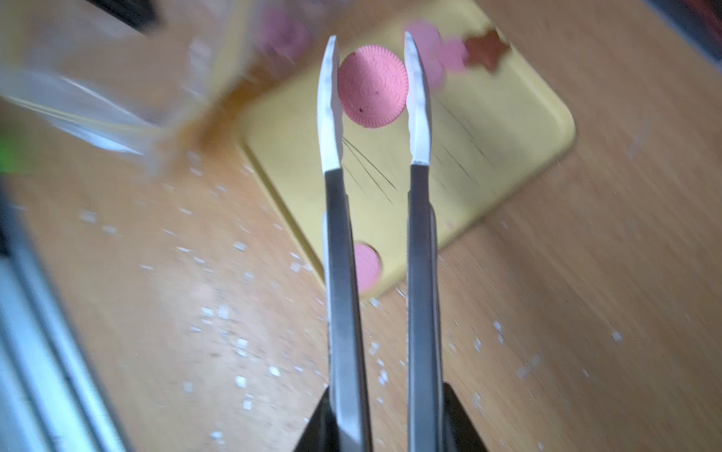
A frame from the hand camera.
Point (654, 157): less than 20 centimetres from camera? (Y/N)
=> N
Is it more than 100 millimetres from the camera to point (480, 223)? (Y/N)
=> Y
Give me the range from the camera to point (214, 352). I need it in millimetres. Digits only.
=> 276
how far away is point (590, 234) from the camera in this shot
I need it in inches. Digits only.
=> 11.3
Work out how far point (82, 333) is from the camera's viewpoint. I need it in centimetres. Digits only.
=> 28.5
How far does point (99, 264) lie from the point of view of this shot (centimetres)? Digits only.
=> 30.0
